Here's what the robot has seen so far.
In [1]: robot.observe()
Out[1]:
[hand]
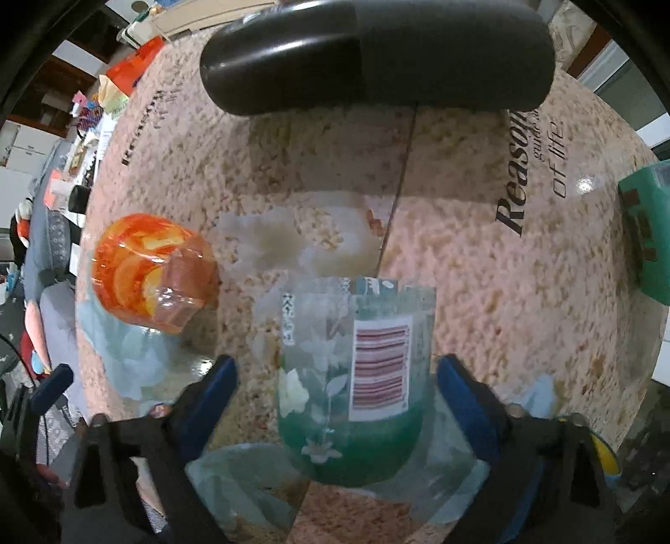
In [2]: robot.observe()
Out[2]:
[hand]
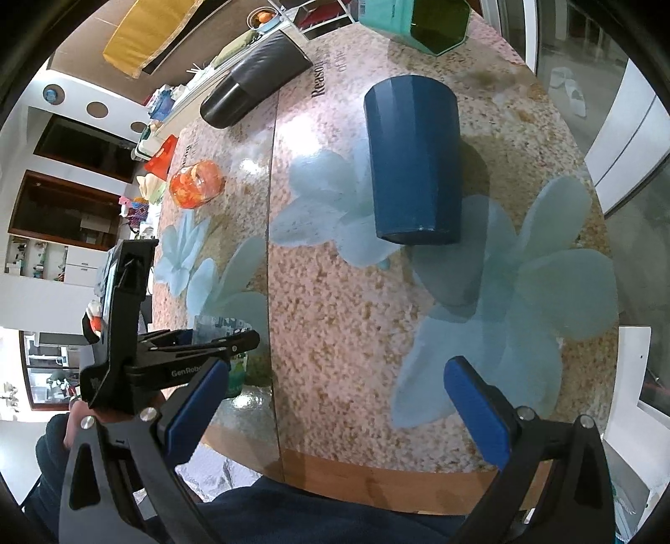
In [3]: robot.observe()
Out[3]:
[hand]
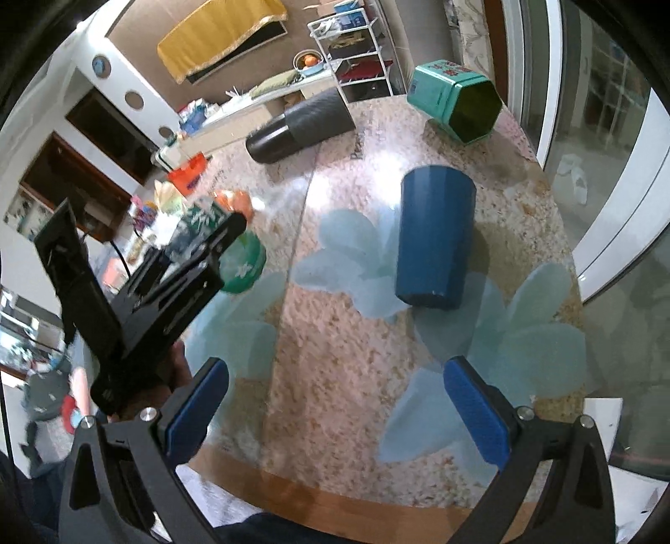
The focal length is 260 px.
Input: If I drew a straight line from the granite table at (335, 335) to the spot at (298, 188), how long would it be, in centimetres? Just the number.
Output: 22.4
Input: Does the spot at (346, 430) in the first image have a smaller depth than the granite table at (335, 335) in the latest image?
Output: Yes
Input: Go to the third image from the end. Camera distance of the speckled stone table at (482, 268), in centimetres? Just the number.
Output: 12.3
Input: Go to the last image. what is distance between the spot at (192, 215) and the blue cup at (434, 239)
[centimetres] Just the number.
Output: 19.7
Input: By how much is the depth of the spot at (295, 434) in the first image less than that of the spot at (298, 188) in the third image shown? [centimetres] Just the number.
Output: 27.7
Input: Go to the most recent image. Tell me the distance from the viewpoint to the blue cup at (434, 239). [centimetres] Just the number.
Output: 18.8
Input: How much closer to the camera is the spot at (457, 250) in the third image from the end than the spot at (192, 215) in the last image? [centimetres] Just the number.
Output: 5.9
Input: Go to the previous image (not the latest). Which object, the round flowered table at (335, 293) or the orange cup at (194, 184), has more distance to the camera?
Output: orange cup
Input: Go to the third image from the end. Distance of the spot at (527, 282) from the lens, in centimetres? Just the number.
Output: 11.8
